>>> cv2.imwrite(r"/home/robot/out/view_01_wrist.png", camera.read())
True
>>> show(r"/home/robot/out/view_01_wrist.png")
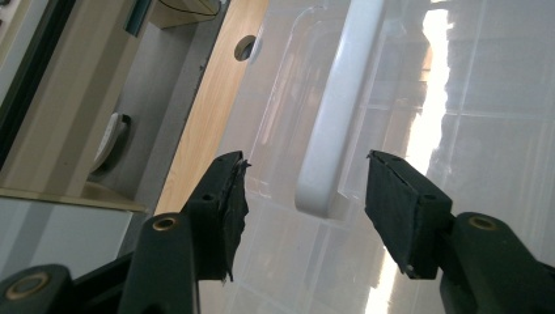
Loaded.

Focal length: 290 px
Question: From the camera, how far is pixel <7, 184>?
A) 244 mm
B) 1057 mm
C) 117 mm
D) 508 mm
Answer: B) 1057 mm

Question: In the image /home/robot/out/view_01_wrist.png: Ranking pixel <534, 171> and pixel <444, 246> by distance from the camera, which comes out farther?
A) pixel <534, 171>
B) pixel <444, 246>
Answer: A) pixel <534, 171>

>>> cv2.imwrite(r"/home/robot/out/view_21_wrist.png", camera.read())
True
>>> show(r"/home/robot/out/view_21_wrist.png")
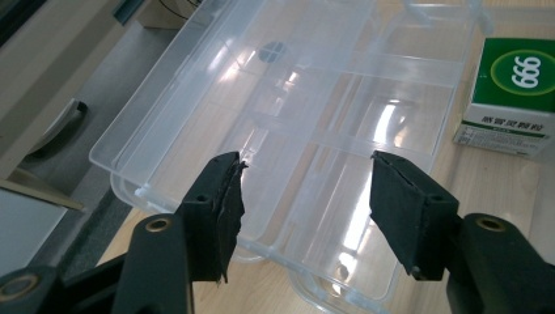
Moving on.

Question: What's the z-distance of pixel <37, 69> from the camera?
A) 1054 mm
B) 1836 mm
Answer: A) 1054 mm

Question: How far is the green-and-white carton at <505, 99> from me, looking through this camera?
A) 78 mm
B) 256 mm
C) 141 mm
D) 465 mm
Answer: B) 256 mm

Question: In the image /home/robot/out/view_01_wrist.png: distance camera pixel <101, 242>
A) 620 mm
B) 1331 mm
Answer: B) 1331 mm

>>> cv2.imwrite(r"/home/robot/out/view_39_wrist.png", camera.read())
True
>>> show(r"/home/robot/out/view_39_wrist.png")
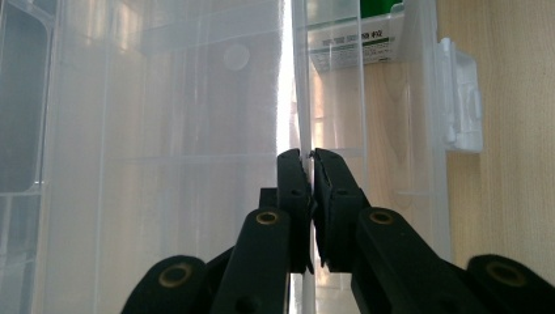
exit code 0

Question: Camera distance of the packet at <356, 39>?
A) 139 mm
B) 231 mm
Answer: B) 231 mm

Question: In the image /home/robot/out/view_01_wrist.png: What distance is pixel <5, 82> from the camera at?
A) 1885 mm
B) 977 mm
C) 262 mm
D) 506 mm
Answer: B) 977 mm

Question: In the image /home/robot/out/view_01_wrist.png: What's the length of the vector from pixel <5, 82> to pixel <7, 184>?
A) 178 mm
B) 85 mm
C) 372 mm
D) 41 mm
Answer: C) 372 mm

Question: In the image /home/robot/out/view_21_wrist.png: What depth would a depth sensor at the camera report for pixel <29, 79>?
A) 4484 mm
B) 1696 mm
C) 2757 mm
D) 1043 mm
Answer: D) 1043 mm

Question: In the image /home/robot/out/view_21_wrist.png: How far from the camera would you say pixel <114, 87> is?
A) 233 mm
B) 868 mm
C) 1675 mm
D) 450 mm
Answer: C) 1675 mm

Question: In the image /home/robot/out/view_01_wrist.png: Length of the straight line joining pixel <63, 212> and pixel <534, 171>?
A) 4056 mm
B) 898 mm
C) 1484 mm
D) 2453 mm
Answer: C) 1484 mm

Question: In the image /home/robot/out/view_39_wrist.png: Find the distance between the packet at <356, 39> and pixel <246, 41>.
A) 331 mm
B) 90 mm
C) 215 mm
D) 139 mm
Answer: B) 90 mm

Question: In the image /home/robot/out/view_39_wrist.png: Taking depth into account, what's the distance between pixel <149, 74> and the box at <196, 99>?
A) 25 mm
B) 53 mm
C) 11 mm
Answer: B) 53 mm

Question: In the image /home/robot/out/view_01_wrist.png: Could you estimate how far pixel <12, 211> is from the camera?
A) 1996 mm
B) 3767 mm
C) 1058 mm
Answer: C) 1058 mm

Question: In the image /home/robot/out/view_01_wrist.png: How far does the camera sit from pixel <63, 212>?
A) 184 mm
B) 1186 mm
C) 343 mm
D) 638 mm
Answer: B) 1186 mm

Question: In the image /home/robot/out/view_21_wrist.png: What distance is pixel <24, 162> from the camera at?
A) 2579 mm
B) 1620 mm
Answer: B) 1620 mm

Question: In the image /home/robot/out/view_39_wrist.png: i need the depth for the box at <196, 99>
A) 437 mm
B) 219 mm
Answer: B) 219 mm

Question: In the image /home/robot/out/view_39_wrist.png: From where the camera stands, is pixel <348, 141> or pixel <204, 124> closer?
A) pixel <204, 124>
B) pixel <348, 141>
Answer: A) pixel <204, 124>

